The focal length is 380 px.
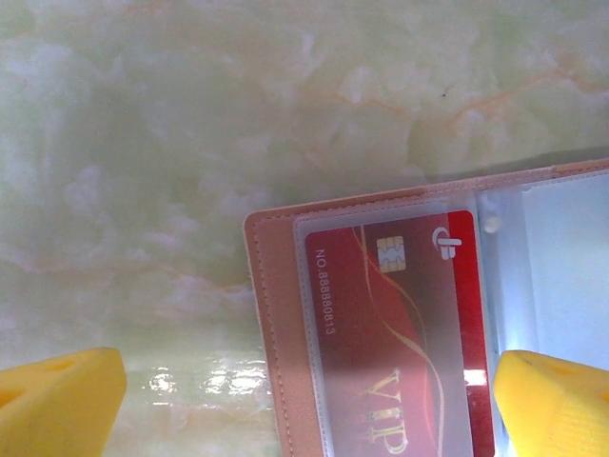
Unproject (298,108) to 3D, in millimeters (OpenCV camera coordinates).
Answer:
(-2, -39, 120)

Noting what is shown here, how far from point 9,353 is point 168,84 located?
0.331ft

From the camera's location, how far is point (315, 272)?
0.119 meters

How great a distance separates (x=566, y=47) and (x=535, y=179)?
0.045 m

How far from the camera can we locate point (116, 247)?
12.0 cm

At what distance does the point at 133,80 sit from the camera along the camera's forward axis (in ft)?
0.381

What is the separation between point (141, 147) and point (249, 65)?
0.141 feet

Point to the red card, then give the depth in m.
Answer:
(408, 313), 0.120 m

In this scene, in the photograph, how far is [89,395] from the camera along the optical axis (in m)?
0.080

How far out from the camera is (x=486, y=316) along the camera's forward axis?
12.6cm

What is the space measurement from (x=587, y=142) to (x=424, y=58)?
0.210 feet

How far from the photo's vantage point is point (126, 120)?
0.117 meters

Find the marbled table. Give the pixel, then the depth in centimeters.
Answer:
(190, 124), 11.8 centimeters

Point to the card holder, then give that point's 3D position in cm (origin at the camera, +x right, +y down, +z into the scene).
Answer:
[271,323], at (-1.1, 3.2, 12.4)

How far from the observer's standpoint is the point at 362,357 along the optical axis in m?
0.122

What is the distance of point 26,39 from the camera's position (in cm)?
11.3

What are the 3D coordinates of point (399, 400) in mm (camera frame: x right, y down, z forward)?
(32, 58, 125)
